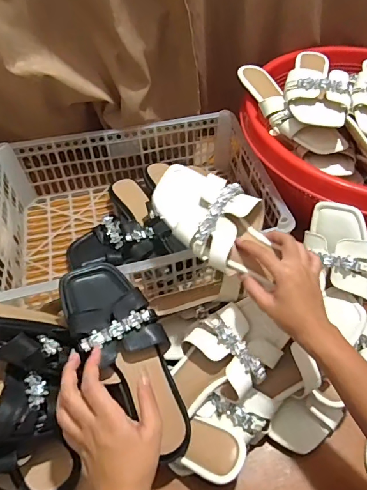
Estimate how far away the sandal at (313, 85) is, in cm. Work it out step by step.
Edge pixels: (304, 52), (331, 128)
Real span ≈ 13.4 cm
Span in pixels = √((331 − 304)² + (128 − 52)²) = 81 px
Focal length ≈ 390 px
Distance from the camera = focal length × real span ÷ span in pixels = 390 × 13.4 ÷ 81 = 64.5 cm
